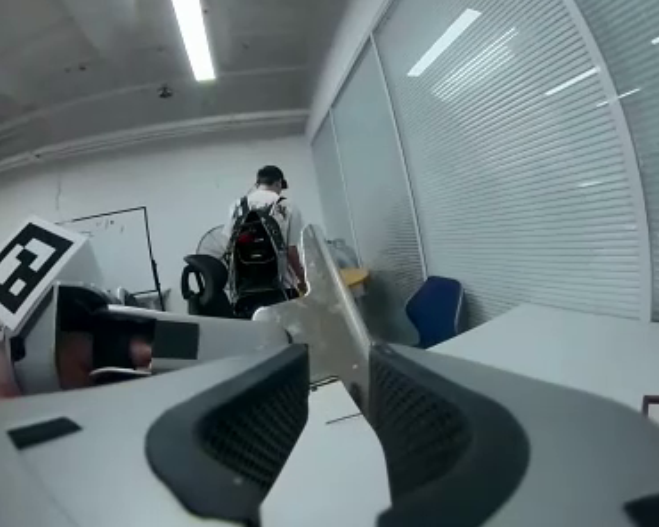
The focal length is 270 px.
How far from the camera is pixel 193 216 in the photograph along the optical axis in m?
3.384

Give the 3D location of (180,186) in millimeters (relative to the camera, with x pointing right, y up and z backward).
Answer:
(-2045, 998, -3310)

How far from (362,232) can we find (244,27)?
2.689m

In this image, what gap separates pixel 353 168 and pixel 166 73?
3.066 meters

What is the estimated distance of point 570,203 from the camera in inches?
24.75

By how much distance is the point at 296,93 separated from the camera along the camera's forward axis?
320.7cm

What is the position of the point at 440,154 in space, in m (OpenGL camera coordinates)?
(0.530, 0.505, -1.139)

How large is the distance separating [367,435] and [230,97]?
3878 mm

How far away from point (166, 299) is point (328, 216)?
2470 mm

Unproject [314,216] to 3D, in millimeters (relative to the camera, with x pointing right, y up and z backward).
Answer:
(-210, 643, -3646)

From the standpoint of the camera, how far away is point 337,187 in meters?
2.769

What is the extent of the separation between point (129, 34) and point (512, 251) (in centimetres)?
403.8

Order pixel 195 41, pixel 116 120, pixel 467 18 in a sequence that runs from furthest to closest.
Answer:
pixel 116 120 → pixel 195 41 → pixel 467 18

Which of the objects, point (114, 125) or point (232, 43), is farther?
point (114, 125)

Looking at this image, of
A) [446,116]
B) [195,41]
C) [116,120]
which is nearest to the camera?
[446,116]

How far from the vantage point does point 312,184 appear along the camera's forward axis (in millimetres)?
3597

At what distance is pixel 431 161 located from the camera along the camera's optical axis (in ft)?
3.993

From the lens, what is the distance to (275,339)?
14.4cm

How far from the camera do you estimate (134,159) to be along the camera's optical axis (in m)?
3.143

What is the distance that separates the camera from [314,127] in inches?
117.59

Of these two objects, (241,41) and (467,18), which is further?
(241,41)

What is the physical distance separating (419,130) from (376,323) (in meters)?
1.784

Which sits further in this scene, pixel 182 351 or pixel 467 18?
pixel 467 18
